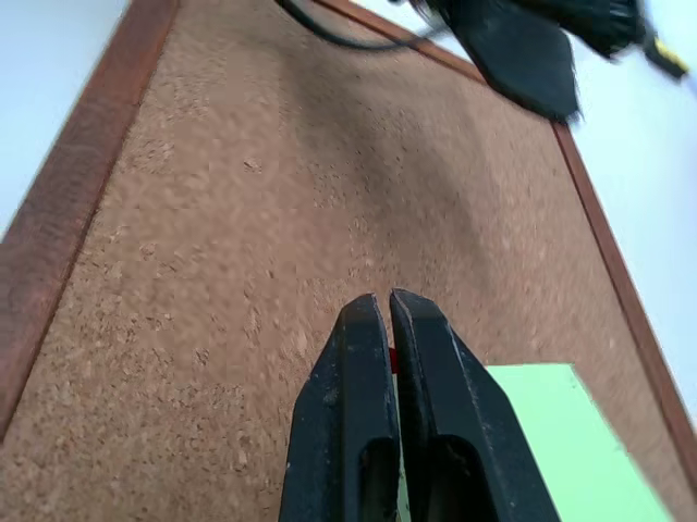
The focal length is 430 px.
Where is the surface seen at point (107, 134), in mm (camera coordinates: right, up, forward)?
(-78, 42, 140)

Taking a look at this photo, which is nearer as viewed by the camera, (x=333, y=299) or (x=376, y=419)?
(x=376, y=419)

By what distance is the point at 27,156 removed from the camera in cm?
12.8

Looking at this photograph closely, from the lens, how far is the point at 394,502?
0.063 metres

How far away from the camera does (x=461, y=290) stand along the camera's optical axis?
0.608 ft

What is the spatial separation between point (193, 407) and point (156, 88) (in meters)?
0.119

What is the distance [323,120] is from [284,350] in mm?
113

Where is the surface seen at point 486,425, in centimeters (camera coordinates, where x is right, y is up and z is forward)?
(2.0, -2.4, 6.1)

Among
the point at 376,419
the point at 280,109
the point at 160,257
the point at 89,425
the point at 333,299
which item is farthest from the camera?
the point at 280,109

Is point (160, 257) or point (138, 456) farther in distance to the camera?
point (160, 257)

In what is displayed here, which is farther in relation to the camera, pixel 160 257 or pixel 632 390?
pixel 632 390

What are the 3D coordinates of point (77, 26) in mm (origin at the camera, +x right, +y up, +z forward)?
(-102, 91, 163)

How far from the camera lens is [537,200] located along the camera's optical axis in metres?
0.256

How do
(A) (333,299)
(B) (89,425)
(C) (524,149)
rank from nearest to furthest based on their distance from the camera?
1. (B) (89,425)
2. (A) (333,299)
3. (C) (524,149)

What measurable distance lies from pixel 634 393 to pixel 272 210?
194mm

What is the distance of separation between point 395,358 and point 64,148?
0.393 feet

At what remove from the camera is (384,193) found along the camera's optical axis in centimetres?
19.2

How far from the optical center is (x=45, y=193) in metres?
0.121

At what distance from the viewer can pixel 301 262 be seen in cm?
15.3

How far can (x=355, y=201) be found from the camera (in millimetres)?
181

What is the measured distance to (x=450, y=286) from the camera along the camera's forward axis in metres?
0.183

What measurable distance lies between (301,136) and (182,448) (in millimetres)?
129

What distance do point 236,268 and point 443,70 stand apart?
8.53 inches
